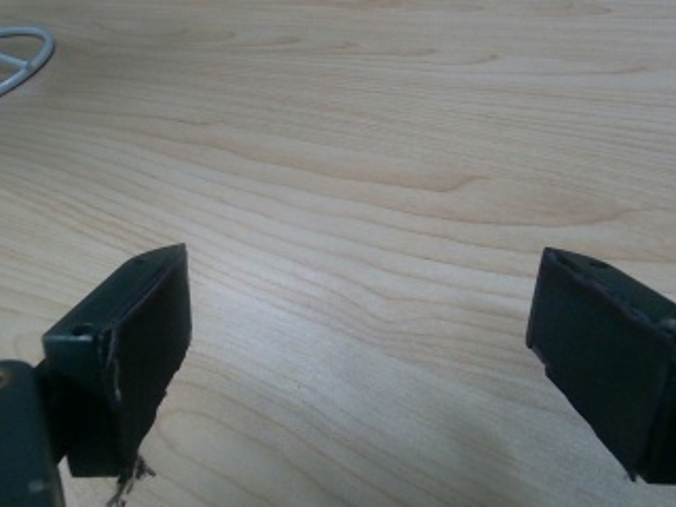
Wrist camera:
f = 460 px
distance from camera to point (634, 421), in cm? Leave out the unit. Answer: 7.0
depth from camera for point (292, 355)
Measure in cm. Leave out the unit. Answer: 13.7
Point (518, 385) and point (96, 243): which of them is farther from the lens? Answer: point (96, 243)
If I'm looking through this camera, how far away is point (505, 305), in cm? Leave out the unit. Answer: 14.2
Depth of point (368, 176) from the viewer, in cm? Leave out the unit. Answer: 18.8
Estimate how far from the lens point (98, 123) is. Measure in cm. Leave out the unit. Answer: 24.2
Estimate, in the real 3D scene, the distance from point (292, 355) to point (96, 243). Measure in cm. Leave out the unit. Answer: 10.0
